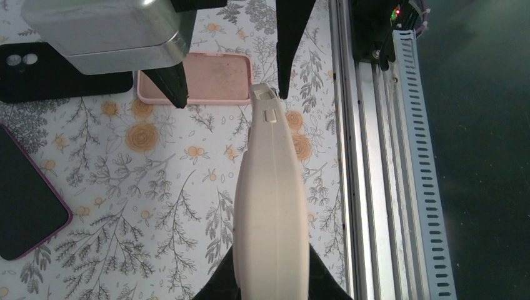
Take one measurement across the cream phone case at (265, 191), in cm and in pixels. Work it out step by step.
Physical size ~ 1.8 cm
Opposite edges: (235, 191), (305, 191)
Apparent size = 305 - 235 = 70 px
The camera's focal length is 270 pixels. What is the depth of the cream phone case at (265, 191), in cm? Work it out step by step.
Distance from the camera = focal length * physical size / apparent size = 270 * 1.8 / 70 = 6.9 cm
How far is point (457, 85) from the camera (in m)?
0.455
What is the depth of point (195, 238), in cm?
31.9
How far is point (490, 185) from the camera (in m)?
0.410
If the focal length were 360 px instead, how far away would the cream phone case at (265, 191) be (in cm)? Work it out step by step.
Distance from the camera = focal length * physical size / apparent size = 360 * 1.8 / 70 = 9.3 cm
